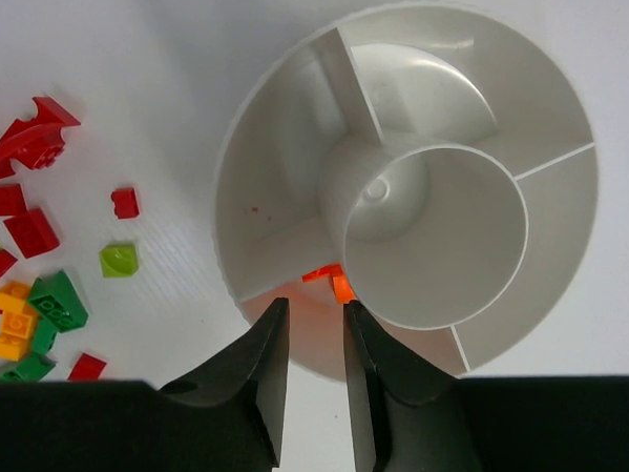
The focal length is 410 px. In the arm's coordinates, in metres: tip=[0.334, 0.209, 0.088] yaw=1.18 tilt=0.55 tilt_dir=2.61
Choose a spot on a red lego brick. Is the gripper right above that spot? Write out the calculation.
Red lego brick: pixel (29, 229)
Going straight down, the gripper lands at: (302, 228)
Error right in the picture ≈ -0.150 m
Error up in the picture ≈ 0.007 m
Picture right, in the arm's axes = (cos(yaw), sin(yaw)) = (cos(1.18), sin(1.18)) = (0.381, 0.925)
Picture up, in the arm's axes = (-sin(yaw), cos(yaw)) = (-0.925, 0.381)
Move = error right × picture right + error up × picture up = -0.150 × (0.381, 0.925) + 0.007 × (-0.925, 0.381) = (-0.064, -0.136) m
Goal = tip + move = (0.334, 0.209) + (-0.064, -0.136) = (0.270, 0.073) m
Distance to move = √((-0.064)² + (-0.136)²) = 0.150 m
Lined up (within 0.02 m)? 0.150 ≥ 0.02, so no
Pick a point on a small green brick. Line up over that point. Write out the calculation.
Small green brick: pixel (119, 259)
Going straight down, the gripper lands at: (302, 228)
Error right in the picture ≈ -0.106 m
Error up in the picture ≈ -0.012 m
Picture right, in the arm's axes = (cos(yaw), sin(yaw)) = (cos(1.18), sin(1.18)) = (0.381, 0.925)
Picture up, in the arm's axes = (-sin(yaw), cos(yaw)) = (-0.925, 0.381)
Move = error right × picture right + error up × picture up = -0.106 × (0.381, 0.925) + (-0.012) × (-0.925, 0.381) = (-0.029, -0.103) m
Goal = tip + move = (0.334, 0.209) + (-0.029, -0.103) = (0.305, 0.106) m
Distance to move = √((-0.029)² + (-0.103)²) = 0.107 m
Lined up already (within 0.02 m)? 0.107 ≥ 0.02, so no
